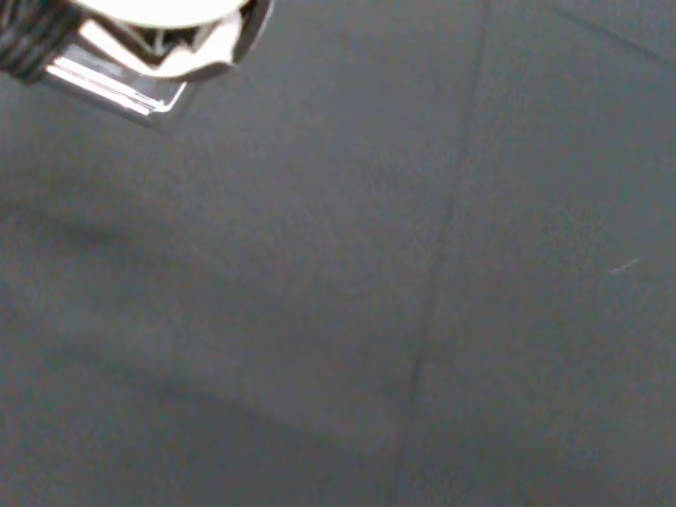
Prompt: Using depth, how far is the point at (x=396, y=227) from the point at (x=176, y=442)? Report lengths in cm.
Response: 17.4 cm.

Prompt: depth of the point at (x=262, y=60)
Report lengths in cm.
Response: 41.7 cm.

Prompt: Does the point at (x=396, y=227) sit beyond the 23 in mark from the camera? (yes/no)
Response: No.

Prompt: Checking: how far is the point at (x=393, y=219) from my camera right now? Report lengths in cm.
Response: 38.8 cm.

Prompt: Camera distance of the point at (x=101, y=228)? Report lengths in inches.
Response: 13.0 in.

